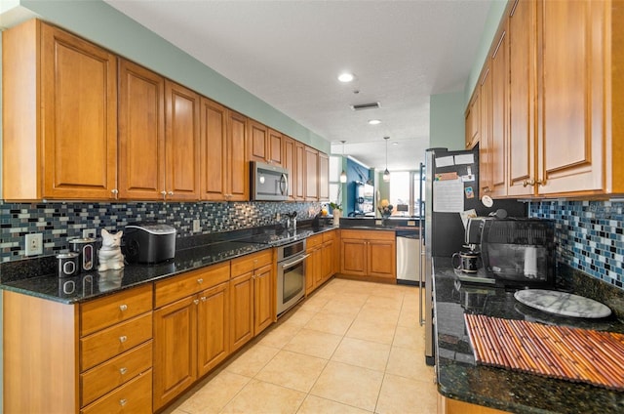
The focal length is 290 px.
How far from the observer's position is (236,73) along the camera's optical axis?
282cm

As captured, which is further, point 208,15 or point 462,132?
point 462,132

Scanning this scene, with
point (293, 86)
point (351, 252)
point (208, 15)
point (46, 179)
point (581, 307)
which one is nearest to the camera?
point (581, 307)

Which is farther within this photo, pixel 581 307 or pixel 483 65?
pixel 483 65

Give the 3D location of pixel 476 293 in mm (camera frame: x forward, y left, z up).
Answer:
(1475, -836, -439)

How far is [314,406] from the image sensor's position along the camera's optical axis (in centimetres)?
194

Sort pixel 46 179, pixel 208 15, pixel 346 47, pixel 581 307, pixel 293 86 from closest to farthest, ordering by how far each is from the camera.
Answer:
pixel 581 307 → pixel 46 179 → pixel 208 15 → pixel 346 47 → pixel 293 86

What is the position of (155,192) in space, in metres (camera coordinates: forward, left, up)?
(2.12, 1.14, 0.10)

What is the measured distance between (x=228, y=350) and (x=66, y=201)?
5.14 ft

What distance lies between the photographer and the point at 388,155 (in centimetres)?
838

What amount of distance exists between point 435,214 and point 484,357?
169 cm

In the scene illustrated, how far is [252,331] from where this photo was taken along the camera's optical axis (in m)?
2.68

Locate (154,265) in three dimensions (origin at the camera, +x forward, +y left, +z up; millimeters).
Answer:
(2035, 1106, -407)

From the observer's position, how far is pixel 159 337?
69.4 inches

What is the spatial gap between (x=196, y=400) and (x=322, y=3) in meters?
2.75

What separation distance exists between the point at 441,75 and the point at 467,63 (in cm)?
26

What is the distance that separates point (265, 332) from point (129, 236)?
5.36 ft

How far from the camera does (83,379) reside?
1364 mm

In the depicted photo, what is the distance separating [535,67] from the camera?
1021 millimetres

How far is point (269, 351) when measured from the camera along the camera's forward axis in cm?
264

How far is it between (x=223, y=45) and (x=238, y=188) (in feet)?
4.30

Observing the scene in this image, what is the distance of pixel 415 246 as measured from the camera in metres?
4.57

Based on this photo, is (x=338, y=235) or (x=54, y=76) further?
(x=338, y=235)
